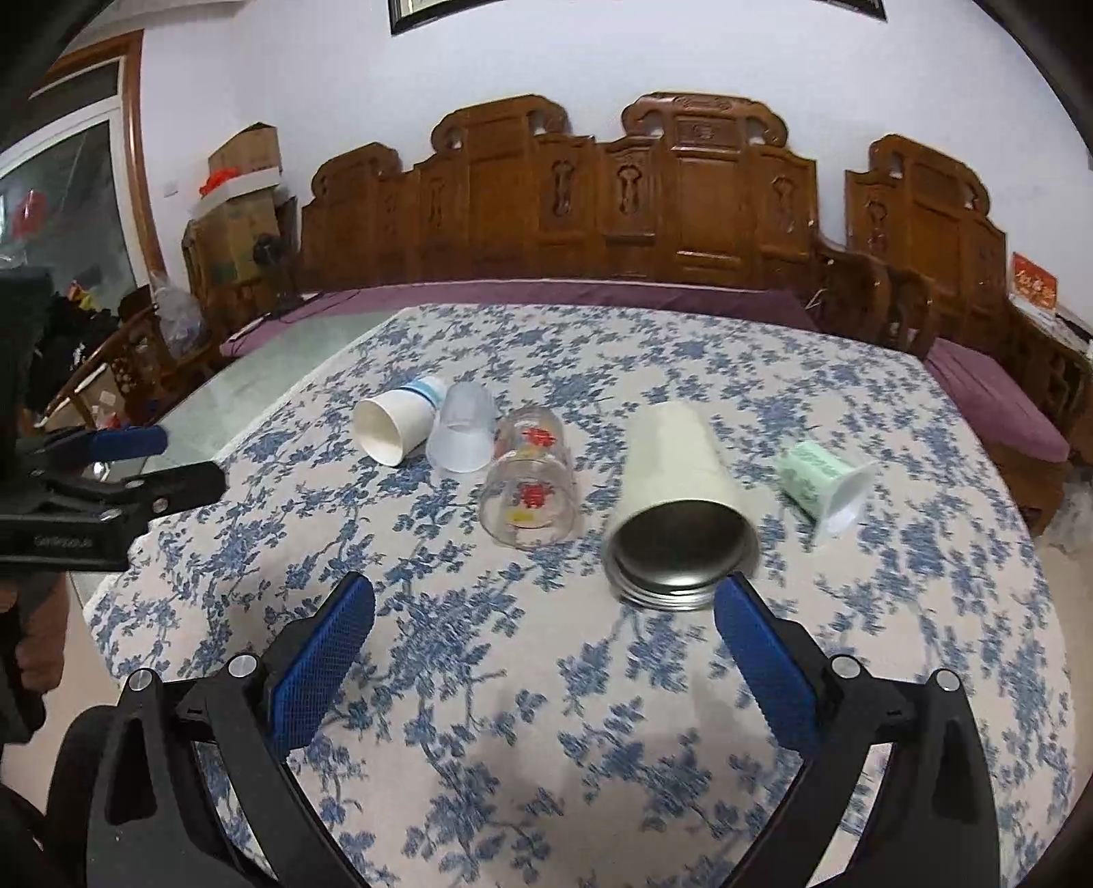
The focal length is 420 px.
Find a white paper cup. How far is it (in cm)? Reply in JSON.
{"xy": [397, 427], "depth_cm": 35.1}
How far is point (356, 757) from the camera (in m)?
0.177
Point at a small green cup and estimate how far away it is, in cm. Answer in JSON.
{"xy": [823, 480], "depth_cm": 25.3}
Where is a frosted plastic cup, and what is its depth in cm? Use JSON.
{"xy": [464, 432], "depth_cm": 35.8}
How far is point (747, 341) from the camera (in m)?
0.542
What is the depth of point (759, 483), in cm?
32.2
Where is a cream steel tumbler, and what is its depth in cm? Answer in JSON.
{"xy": [675, 503], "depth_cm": 19.6}
